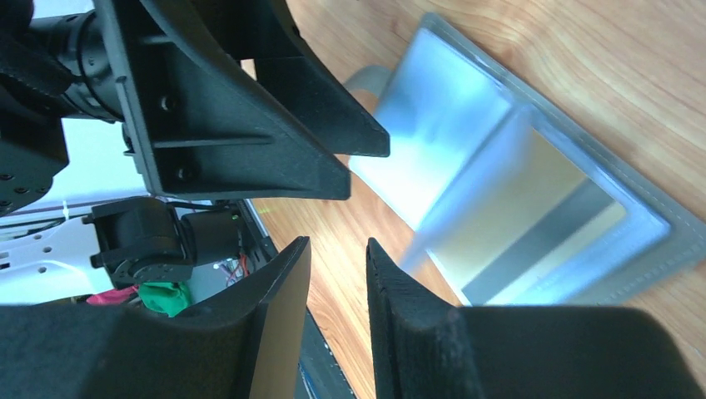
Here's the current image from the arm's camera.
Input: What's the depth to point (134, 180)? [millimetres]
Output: 668
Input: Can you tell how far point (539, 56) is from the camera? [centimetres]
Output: 15.6
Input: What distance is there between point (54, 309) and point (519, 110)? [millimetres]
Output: 169
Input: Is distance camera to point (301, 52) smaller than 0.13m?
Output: No.
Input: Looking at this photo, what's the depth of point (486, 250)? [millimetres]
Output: 178
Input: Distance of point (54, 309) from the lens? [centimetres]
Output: 3.3
